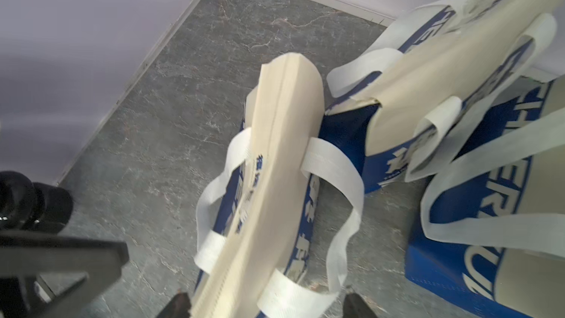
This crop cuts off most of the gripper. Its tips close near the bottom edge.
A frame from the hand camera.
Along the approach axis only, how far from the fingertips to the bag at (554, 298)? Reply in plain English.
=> Around 44 millimetres to go.
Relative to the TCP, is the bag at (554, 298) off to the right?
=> Yes
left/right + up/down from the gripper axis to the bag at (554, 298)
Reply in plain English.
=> Shift 177 millimetres right and 49 millimetres down.
